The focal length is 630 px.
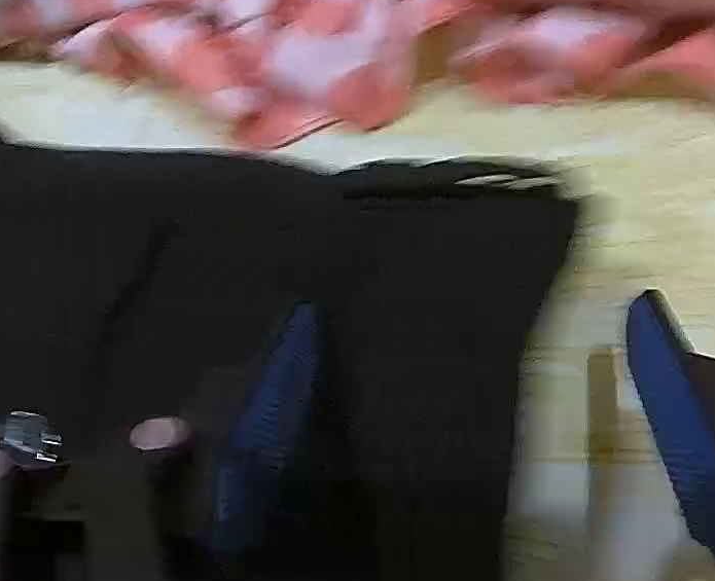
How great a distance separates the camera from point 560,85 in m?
0.19

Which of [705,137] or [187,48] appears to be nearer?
[705,137]

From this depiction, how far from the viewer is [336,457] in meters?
0.14

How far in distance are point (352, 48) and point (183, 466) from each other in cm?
15.6

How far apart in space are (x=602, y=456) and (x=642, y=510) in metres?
0.02

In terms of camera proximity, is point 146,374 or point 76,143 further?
point 76,143

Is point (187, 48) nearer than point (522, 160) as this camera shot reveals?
No

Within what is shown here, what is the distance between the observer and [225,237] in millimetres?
171

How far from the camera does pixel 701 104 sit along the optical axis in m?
0.17

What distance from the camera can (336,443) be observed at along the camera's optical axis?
0.14 meters

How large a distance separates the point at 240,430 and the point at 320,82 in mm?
140

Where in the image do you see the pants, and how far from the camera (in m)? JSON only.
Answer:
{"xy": [147, 280], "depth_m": 0.175}

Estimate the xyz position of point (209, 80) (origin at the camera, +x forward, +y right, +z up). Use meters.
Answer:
(0.206, -0.053, 0.069)

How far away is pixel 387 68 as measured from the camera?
19.9 centimetres

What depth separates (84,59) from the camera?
237mm

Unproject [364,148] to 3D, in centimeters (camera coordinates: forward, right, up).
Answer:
(19.5, 0.2, 4.4)

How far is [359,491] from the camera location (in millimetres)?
131
